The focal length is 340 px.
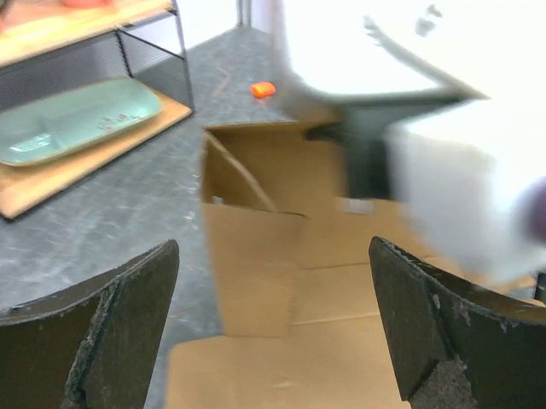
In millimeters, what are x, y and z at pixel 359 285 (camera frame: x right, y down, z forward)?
(86, 84, 353)

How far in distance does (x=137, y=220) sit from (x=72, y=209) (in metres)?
0.08

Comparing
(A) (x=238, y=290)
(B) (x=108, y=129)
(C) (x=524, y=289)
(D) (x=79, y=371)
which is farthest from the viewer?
(B) (x=108, y=129)

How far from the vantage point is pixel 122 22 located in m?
0.39

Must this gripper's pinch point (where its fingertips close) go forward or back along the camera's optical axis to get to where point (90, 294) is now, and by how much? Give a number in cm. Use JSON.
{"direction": "back", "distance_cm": 6.3}

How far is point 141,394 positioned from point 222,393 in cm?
19.6

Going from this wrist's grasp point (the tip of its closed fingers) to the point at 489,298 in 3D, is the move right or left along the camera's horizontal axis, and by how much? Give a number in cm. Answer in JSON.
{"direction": "right", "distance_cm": 5.5}

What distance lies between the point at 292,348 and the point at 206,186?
0.19m

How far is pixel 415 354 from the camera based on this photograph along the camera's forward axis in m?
0.10

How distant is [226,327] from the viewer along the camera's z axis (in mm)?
298

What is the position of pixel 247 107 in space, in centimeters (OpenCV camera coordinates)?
(-5.1, -16.6, 56.7)

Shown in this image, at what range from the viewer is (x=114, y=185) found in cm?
43.4

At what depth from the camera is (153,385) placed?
0.28 metres

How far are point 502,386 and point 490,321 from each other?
0.040 feet

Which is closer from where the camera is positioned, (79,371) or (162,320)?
(79,371)

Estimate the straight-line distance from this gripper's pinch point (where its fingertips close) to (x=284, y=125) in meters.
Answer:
0.08

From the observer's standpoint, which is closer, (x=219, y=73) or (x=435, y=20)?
(x=435, y=20)

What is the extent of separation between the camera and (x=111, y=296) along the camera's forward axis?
0.09 m

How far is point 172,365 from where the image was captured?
0.29m

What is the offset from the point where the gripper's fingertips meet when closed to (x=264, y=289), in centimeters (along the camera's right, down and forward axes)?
(-0.9, 4.4, 10.1)

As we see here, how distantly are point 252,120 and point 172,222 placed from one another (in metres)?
0.23

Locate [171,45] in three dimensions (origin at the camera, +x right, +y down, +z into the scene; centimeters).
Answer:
(-22.6, -34.1, 70.6)

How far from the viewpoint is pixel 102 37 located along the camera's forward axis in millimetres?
378

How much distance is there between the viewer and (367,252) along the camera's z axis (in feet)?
1.15

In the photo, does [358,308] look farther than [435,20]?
Yes

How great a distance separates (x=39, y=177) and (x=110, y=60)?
10.88 inches

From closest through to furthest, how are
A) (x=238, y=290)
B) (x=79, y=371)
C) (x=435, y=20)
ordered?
(x=435, y=20), (x=79, y=371), (x=238, y=290)
